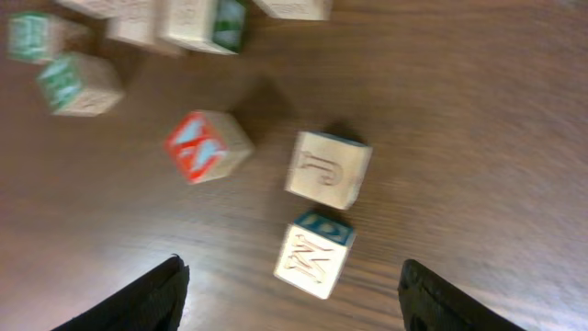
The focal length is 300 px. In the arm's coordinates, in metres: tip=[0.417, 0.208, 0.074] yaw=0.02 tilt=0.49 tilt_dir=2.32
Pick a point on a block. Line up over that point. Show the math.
Block: pixel (319, 238)
Spot straight below the gripper: (337, 217)
Error right in the image ≈ -0.004 m
Error up in the image ≈ -0.006 m
Image right, in the arm's axes = (cos(yaw), sin(yaw)) = (cos(0.02), sin(0.02)) = (1.000, 0.020)
Image up, in the arm's axes = (-sin(yaw), cos(yaw)) = (-0.020, 1.000)
Move = error right × image right + error up × image up = -0.004 × (1.000, 0.020) + (-0.006) × (-0.020, 1.000) = (-0.004, -0.006) m
Target = tip + move = (0.417, 0.208) + (-0.004, -0.006) = (0.413, 0.202) m
Distance to move = √((-0.004)² + (-0.006)²) = 0.007 m
Lined up to begin with (within 0.02 m)? 0.007 < 0.02, so yes
